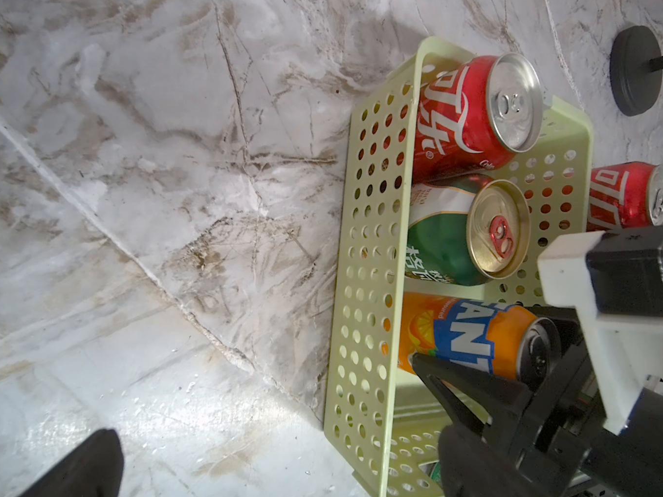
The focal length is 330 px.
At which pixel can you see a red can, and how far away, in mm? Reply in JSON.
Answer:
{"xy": [471, 114], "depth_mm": 205}

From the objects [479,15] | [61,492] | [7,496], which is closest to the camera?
[61,492]

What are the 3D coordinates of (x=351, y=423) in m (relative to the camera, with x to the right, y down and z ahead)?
(0.013, 0.121, 0.246)

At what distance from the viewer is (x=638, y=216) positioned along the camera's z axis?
31.4cm

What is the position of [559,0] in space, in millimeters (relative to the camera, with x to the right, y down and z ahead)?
(264, -276, 450)

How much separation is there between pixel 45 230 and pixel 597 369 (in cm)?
29.7

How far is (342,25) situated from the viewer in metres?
0.284

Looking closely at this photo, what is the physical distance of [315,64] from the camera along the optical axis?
0.888 feet

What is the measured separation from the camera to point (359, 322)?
24.5cm

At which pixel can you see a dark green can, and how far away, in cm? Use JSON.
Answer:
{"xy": [444, 236], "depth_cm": 20.2}

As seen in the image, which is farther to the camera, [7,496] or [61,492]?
[7,496]

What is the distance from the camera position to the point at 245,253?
240 millimetres

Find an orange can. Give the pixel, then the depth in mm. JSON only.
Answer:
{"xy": [471, 340], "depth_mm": 233}

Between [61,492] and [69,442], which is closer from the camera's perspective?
[61,492]

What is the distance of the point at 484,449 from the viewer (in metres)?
0.085

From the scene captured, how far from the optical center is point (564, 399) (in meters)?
0.201

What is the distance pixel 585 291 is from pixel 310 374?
0.612 feet

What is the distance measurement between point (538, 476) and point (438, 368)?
0.071m

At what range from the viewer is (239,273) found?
23.8 cm

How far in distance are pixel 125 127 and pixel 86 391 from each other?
0.159 meters
